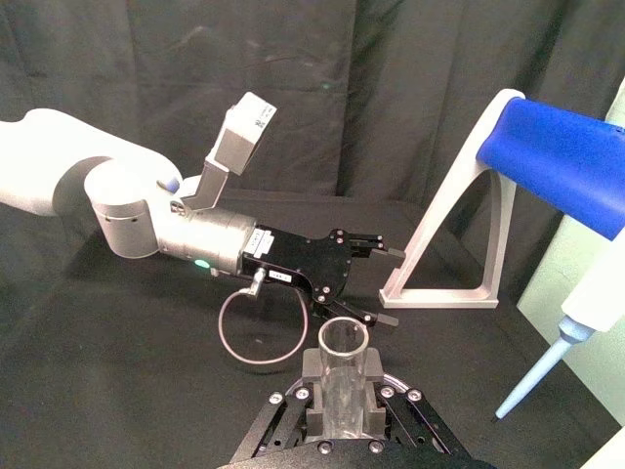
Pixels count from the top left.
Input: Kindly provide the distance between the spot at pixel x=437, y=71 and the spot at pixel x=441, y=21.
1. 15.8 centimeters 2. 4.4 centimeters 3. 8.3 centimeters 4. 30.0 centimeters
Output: 3.
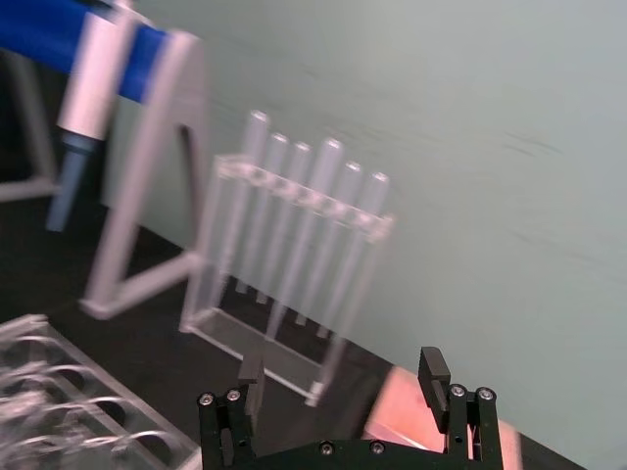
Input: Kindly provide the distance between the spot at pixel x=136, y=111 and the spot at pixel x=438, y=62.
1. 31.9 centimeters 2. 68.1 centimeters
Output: 2.
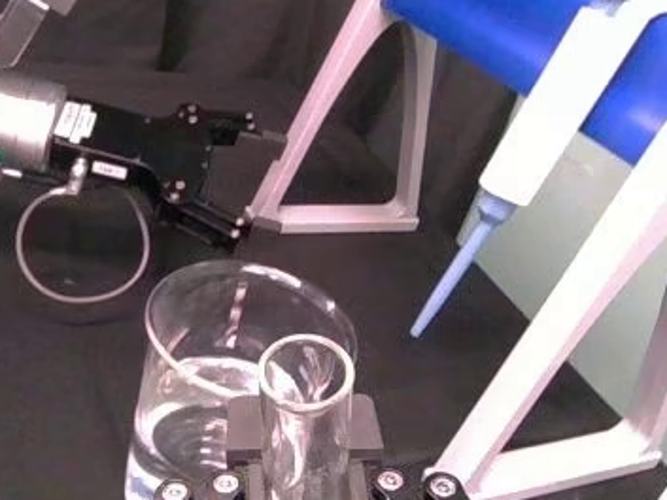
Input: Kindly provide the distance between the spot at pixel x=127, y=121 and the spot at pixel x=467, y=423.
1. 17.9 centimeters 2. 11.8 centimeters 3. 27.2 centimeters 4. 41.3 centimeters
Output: 3.
